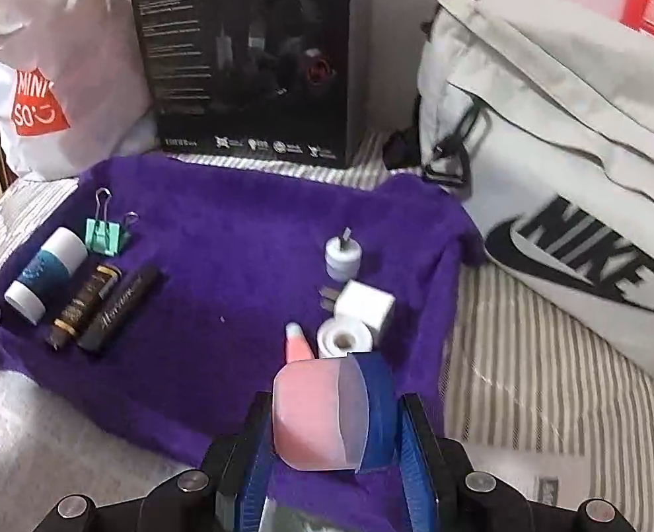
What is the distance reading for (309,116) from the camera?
354mm

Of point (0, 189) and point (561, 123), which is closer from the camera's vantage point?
point (561, 123)

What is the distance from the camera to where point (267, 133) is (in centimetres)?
37.6

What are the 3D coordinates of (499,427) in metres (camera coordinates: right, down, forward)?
(0.101, 0.093, 0.208)

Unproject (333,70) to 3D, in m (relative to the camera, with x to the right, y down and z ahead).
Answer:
(0.005, -0.166, 0.315)

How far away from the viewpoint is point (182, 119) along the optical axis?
1.262ft

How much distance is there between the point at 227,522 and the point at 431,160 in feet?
0.81

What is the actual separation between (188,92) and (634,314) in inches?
16.50

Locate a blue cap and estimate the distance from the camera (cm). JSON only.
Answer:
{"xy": [379, 413], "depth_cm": 10.5}

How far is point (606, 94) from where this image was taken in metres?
0.20

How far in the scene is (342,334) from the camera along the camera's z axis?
21.9 cm

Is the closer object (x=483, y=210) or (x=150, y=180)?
(x=483, y=210)

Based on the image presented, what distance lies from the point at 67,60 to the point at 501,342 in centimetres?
43.0

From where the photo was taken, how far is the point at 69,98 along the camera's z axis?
0.31 m

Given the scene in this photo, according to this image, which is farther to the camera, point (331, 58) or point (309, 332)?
point (331, 58)

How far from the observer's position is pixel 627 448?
188mm

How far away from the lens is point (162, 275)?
287mm

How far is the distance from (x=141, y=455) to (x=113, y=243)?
178 mm
